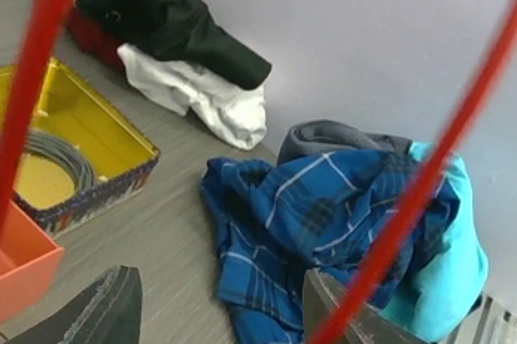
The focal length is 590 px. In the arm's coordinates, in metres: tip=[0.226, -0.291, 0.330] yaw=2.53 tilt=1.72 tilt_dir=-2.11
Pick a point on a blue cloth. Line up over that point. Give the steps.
Blue cloth: pixel (313, 210)
Going straight down, the gripper lands: below the picture
Gap right in the picture ≈ 0.186 m
Gap up in the picture ≈ 0.338 m
Picture right, in the arm's axes = (cos(yaw), sin(yaw)) = (cos(2.53), sin(2.53)) = (-0.819, 0.574)
Picture up, in the arm's axes = (-sin(yaw), cos(yaw)) = (-0.574, -0.819)
Move = gap right × picture right + gap up × picture up = 0.186 × (-0.819, 0.574) + 0.338 × (-0.574, -0.819) = (-0.346, -0.170) m
Target = tip + move = (0.226, -0.291) + (-0.346, -0.170) = (-0.120, -0.461) m
Distance to move = √((-0.346)² + (-0.170)²) = 0.386 m
Lined up before moving (within 0.02 m)? 0.386 ≥ 0.02, so no
